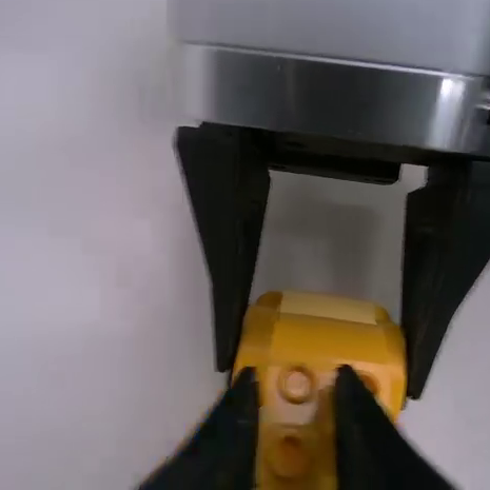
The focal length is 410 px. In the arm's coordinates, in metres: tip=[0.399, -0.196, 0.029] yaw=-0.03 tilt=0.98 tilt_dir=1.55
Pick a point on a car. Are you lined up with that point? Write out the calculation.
Car: pixel (322, 349)
Spot straight below the gripper: (295, 397)
Gap right in the image ≈ 0.007 m
Gap up in the image ≈ 0.012 m
Image right, in the arm's axes = (cos(yaw), sin(yaw)) = (cos(-0.03), sin(-0.03)) = (1.000, -0.030)
Image up, in the arm's axes = (-sin(yaw), cos(yaw)) = (0.030, 1.000)
Move = gap right × image right + gap up × image up = 0.007 × (1.000, -0.030) + 0.012 × (0.030, 1.000) = (0.007, 0.012) m
New position = tip + move = (0.399, -0.196) + (0.007, 0.012) = (0.406, -0.184) m
Length of the move = √(0.007² + 0.012²) = 0.014 m
Lined up (within 0.02 m)? 0.014 < 0.02, so yes
